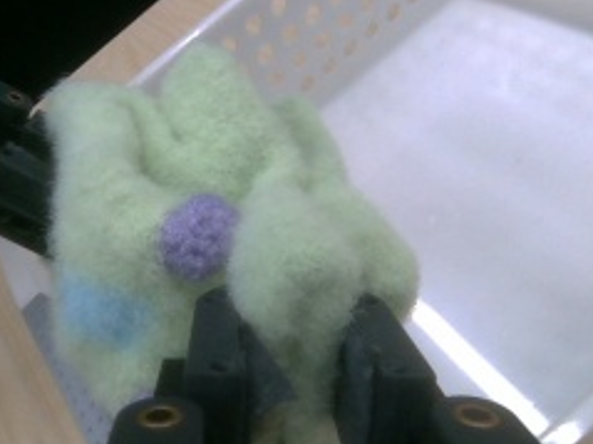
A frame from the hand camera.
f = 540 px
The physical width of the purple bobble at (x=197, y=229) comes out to 1cm.
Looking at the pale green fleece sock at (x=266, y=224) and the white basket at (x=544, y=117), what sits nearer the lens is the pale green fleece sock.
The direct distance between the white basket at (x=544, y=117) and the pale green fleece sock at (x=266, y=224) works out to 22cm.
